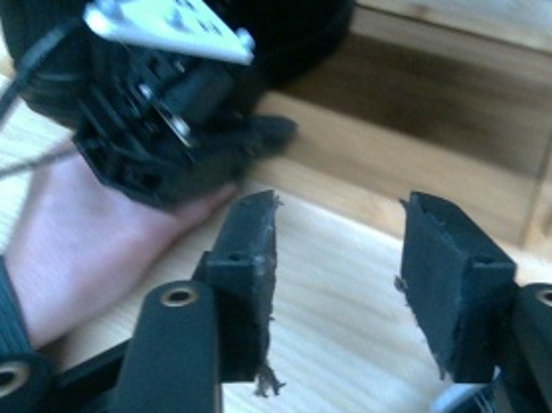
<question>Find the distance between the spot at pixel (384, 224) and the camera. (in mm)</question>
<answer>Roughly 269 millimeters</answer>
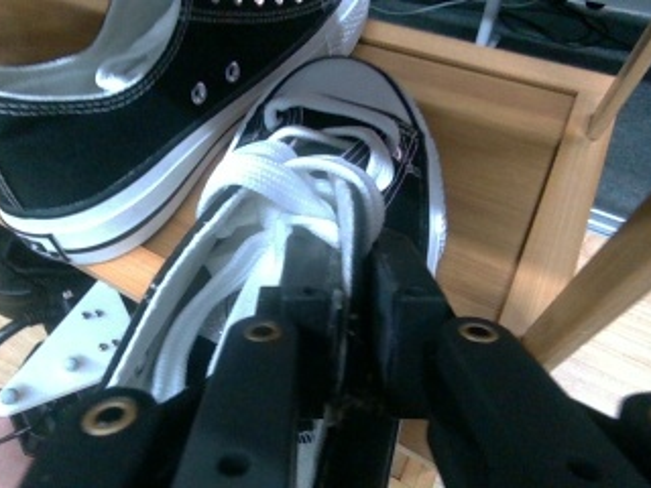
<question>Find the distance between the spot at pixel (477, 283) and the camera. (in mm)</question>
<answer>Roughly 179 millimeters</answer>
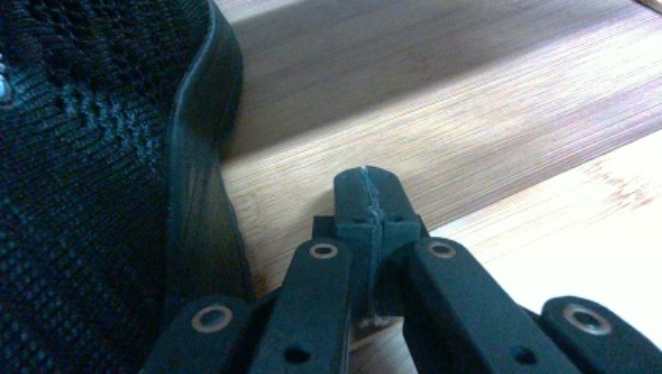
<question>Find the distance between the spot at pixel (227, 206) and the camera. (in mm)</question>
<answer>Roughly 112 millimeters</answer>
